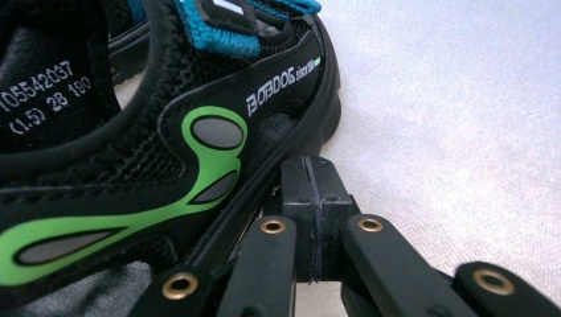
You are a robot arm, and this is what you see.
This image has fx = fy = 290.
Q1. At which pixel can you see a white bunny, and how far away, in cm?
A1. I'd need a view that shows the white bunny, and this one doesn't.

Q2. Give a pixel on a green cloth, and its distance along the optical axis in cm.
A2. I can't find the green cloth in this picture.

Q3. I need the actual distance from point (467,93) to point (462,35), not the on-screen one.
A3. About 3.7 cm

